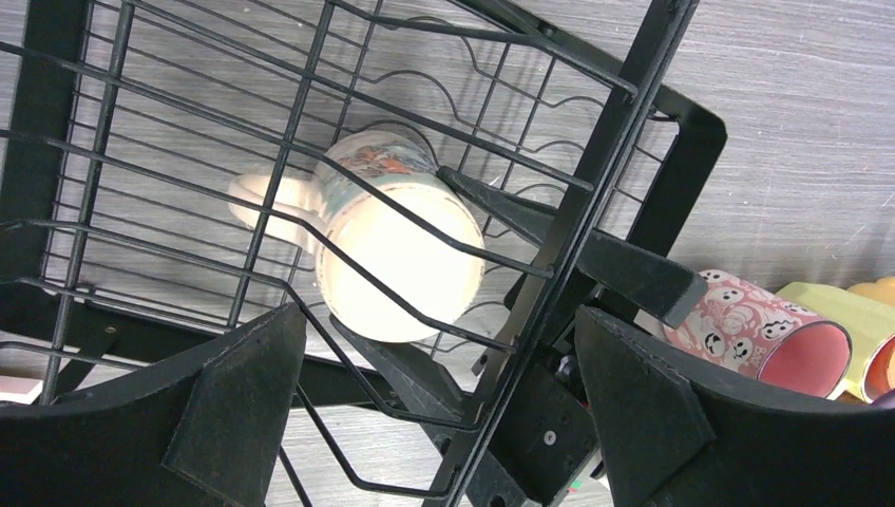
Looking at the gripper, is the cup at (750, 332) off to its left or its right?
right
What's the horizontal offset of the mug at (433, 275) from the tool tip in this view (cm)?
left by 0.4 centimeters
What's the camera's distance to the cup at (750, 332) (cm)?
35.4 centimeters
